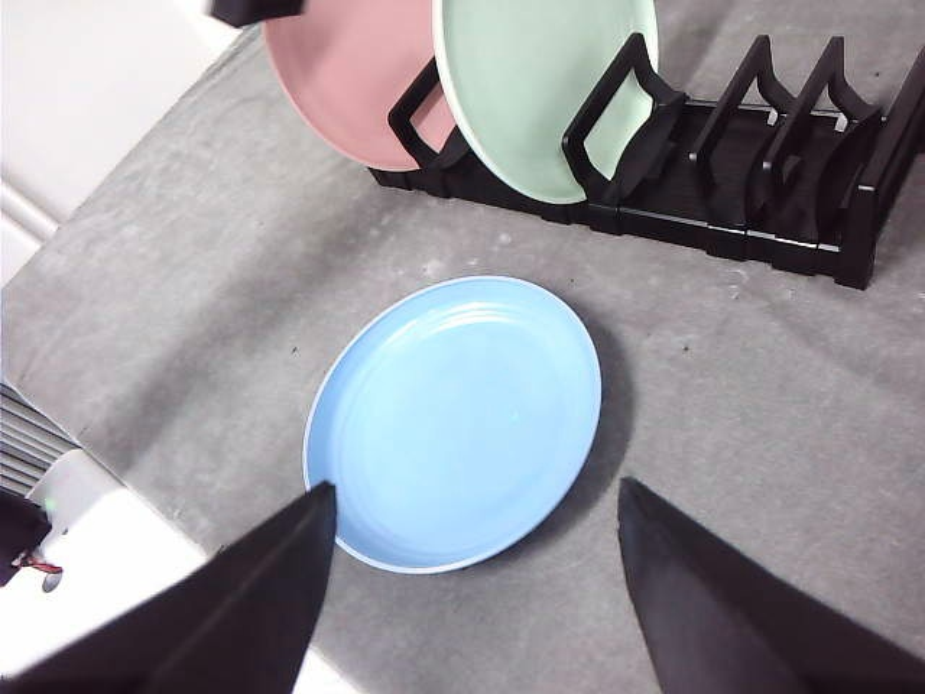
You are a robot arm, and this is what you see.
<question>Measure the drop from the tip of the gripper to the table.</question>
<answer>around 9.2in</answer>
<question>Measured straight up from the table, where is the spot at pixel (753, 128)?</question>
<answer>around 0.6in</answer>
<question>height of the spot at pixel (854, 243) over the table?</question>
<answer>around 1.3in</answer>
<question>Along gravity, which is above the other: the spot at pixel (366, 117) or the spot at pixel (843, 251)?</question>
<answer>the spot at pixel (366, 117)</answer>
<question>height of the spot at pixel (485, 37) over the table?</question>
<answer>around 5.3in</answer>
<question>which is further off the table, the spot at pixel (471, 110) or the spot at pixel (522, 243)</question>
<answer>the spot at pixel (471, 110)</answer>
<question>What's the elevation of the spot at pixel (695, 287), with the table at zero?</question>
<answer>around 0.0in</answer>
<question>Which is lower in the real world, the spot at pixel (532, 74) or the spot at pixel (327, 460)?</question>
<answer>the spot at pixel (327, 460)</answer>
